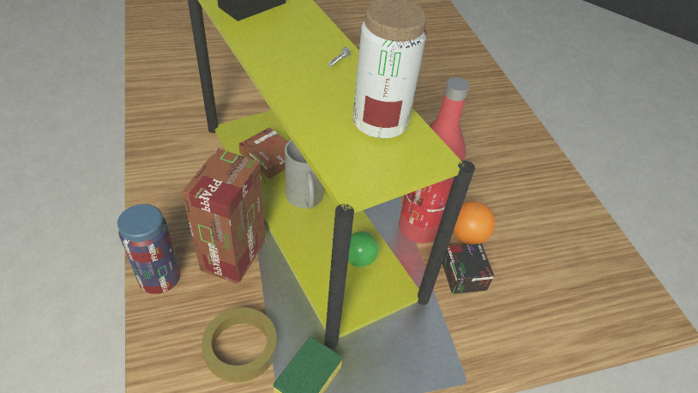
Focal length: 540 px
[request] What's the range from the camera to the mug at (x=301, y=179) in m? Round it.
[reply] 0.89
[request] Work out how far the sponge at (x=307, y=376) is from the camera's viewpoint. (in m) Round it.
[reply] 0.71
[request] Depth ordering question: the jar at (x=149, y=248) in front of point (x=688, y=236) relative to the camera?
[reply] yes
[request] Quick one: depth of the box at (x=225, y=214) in m? Round it.
[reply] 0.71
